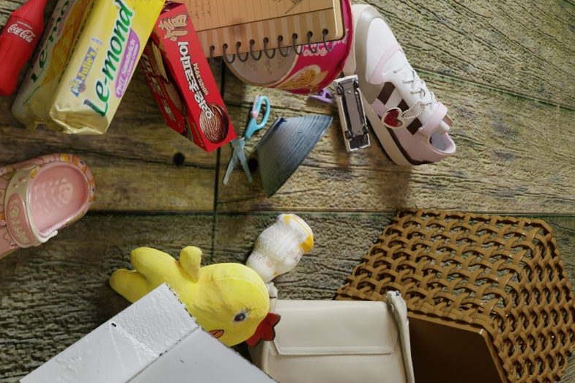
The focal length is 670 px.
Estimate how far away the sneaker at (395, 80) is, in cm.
104.1
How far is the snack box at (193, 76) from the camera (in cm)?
73.5
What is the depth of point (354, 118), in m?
1.00
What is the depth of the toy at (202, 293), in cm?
78.8
